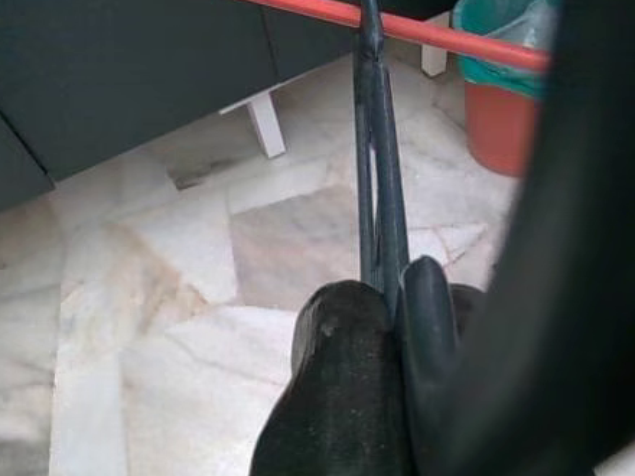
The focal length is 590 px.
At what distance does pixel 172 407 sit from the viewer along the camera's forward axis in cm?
88.7

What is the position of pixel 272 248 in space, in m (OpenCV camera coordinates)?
(-0.078, 0.020, 1.028)

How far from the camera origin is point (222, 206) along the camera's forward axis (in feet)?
3.611

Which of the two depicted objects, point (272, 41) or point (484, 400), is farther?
point (272, 41)

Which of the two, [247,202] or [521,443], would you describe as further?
[247,202]

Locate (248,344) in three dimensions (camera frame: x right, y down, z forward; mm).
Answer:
(-107, 168, 929)

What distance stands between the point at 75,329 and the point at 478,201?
71.7cm

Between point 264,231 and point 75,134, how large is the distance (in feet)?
1.128

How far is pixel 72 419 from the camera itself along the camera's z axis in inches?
35.46

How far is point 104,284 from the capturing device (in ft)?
3.413

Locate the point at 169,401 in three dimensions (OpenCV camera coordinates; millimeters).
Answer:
(-223, 249, 892)

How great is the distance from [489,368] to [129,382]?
36.83 inches

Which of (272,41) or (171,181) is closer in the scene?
(272,41)

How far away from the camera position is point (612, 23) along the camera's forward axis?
4.7cm

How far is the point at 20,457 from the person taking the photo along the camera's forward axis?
878 millimetres

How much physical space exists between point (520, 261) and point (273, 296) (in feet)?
3.022

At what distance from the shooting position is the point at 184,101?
88.7 cm

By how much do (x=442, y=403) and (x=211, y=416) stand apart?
85.3cm

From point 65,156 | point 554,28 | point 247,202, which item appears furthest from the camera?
point 247,202

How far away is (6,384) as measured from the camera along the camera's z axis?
955 millimetres

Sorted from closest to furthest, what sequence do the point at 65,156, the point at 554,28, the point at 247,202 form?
1. the point at 554,28
2. the point at 65,156
3. the point at 247,202

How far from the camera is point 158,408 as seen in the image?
2.916 feet

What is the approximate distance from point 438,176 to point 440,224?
0.107 m
